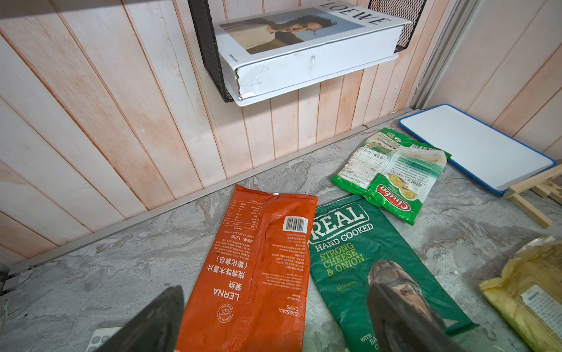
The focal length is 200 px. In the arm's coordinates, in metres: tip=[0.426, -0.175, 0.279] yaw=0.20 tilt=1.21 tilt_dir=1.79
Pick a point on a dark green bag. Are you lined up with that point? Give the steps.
Dark green bag: at (360, 251)
Going straight down, the gripper lands at: (285, 345)
Gap right in the image: about 0.141 m
Gap up in the image: about 0.127 m
Image right, in the arm's axes = (cos(yaw), sin(yaw)) = (cos(0.20), sin(0.20)) = (0.980, 0.199)
Image up, in the arm's axes = (-sin(yaw), cos(yaw)) = (-0.199, 0.980)
Move = gap right * image right + gap up * image up = 0.141 * (0.980, 0.199) + 0.127 * (-0.199, 0.980) = (0.113, 0.153) m
Goal = tip + move = (0.426, -0.175) + (0.113, 0.153) = (0.539, -0.022) m
Distance to move = sqrt(0.113^2 + 0.153^2) = 0.190 m
Lined up (within 0.02 m)? 0.190 >= 0.02, so no
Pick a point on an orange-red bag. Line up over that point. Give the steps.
Orange-red bag: at (246, 304)
Going straight down, the gripper lands at: (285, 345)
Gap right in the image: about -0.061 m
Gap up in the image: about 0.050 m
Image right, in the arm's axes = (cos(yaw), sin(yaw)) = (cos(0.20), sin(0.20)) = (0.980, 0.199)
Image up, in the arm's axes = (-sin(yaw), cos(yaw)) = (-0.199, 0.980)
Move = gap right * image right + gap up * image up = -0.061 * (0.980, 0.199) + 0.050 * (-0.199, 0.980) = (-0.070, 0.037) m
Goal = tip + move = (0.426, -0.175) + (-0.070, 0.037) = (0.356, -0.138) m
Distance to move = sqrt((-0.070)^2 + 0.037^2) = 0.079 m
Lined up to begin with (within 0.02 m)? 0.079 >= 0.02, so no
